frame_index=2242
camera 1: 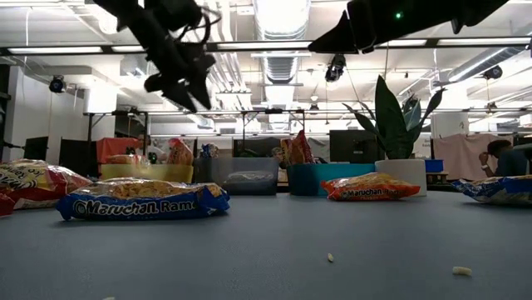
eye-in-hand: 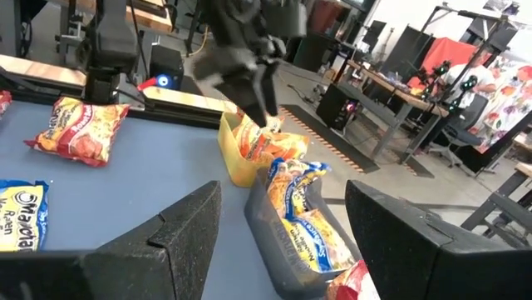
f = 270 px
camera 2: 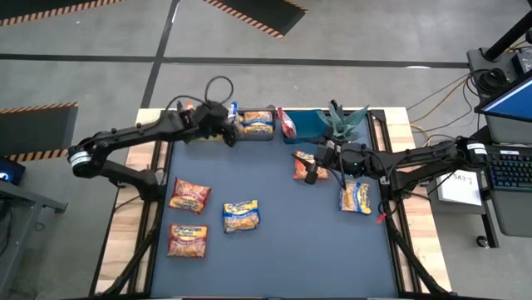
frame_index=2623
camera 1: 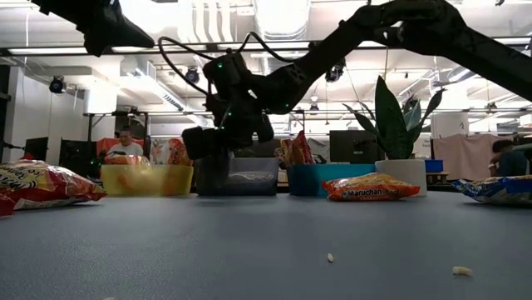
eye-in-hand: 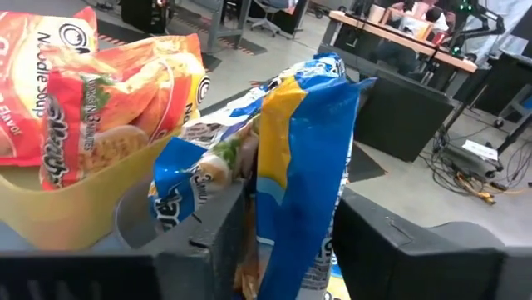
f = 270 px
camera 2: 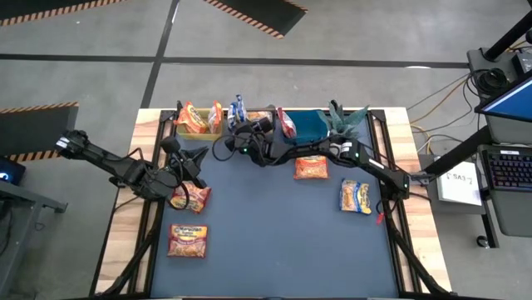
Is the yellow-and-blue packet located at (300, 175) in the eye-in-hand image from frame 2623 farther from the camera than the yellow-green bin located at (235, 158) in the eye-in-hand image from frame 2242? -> no
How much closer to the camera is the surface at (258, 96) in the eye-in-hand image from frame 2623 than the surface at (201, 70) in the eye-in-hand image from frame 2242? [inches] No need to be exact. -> 4
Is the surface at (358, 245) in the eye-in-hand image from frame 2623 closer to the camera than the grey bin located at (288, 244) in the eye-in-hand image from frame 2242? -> yes
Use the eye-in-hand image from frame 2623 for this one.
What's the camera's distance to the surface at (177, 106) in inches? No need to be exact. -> 7
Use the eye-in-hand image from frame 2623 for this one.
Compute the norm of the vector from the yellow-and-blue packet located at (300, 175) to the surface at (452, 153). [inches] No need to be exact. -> 124
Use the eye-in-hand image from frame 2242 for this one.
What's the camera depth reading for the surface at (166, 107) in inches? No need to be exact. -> 25
